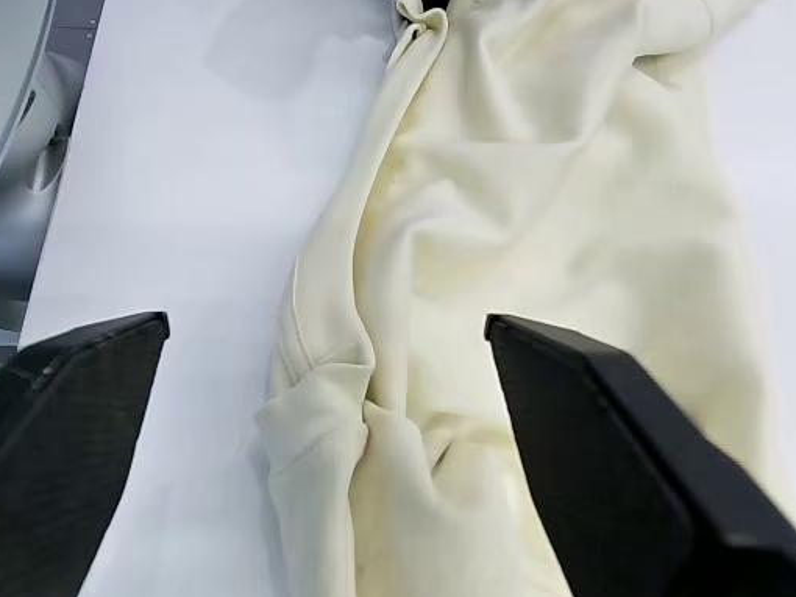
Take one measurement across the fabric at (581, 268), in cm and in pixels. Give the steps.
Actual span ≈ 14.3 cm
Endpoints: (295, 268), (745, 268)
Span in pixels = 745 - 295 = 450 px
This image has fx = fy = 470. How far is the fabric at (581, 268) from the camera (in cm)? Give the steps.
Depth = focal length * actual span / span in pixels = 470 * 14.3 / 450 = 14.9 cm
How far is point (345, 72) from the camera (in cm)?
18.6
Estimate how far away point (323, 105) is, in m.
0.181
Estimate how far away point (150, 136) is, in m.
0.175
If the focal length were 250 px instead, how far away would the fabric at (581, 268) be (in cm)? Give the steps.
Depth = focal length * actual span / span in pixels = 250 * 14.3 / 450 = 7.9 cm
